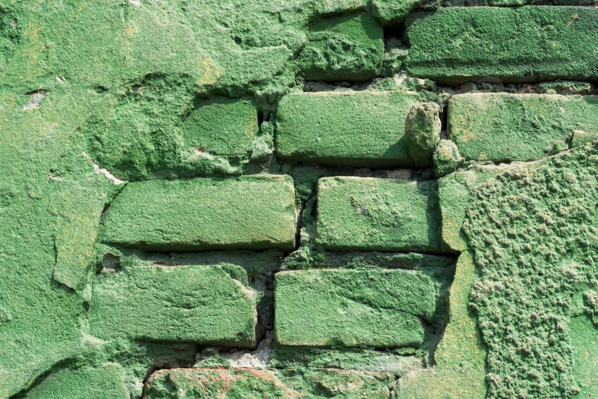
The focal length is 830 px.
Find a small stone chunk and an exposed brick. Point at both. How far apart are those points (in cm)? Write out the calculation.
Small stone chunk: at (423, 132), depth ≈ 96.8 cm
Exposed brick: at (204, 214), depth ≈ 98.2 cm
Gap in the image plane ≈ 27.3 cm
Depth gap = 98.2 - 96.8 = 1.4 cm
Distance = √(gap in the image plane² + depth gap²) = √(27.3² + 1.4²) = 27.3 cm
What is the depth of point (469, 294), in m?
0.945
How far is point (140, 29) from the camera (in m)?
1.003
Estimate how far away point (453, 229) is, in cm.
96.0
